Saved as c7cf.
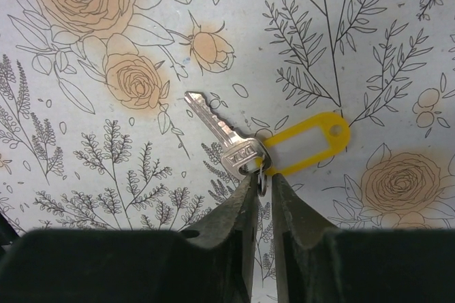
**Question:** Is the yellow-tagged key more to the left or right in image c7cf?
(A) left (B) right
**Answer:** (B) right

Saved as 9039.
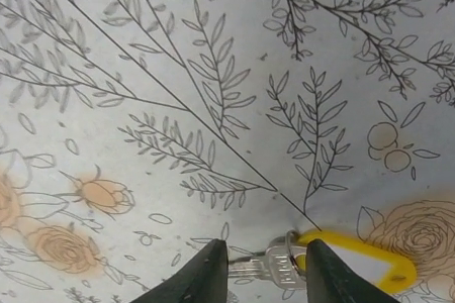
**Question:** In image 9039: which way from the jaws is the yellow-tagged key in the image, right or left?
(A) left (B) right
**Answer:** (B) right

